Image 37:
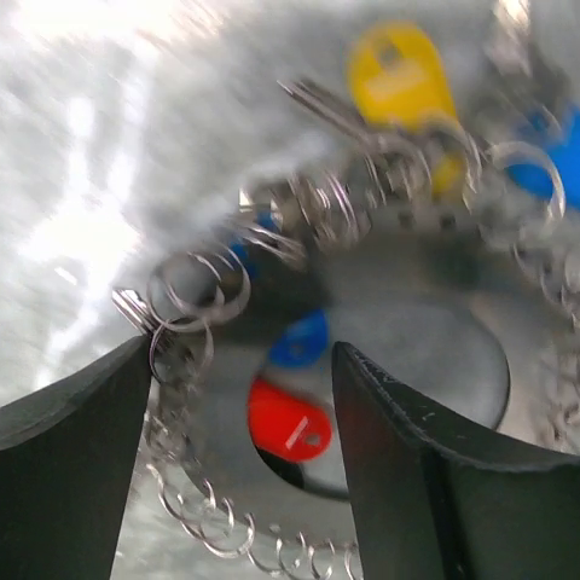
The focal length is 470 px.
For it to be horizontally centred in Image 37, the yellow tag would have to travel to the left.
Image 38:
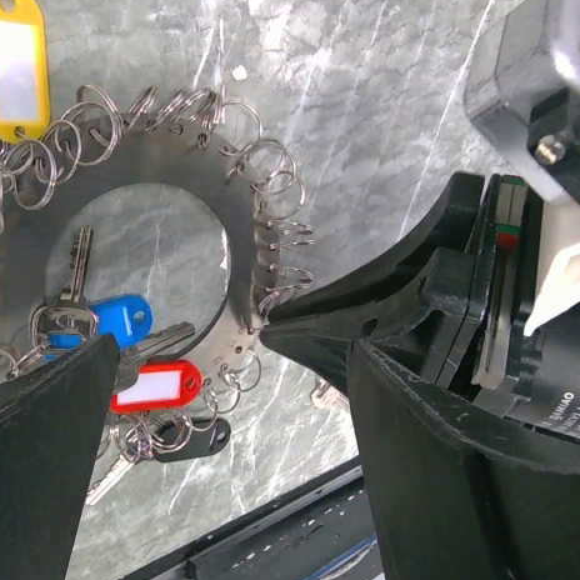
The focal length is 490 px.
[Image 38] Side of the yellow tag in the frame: left.
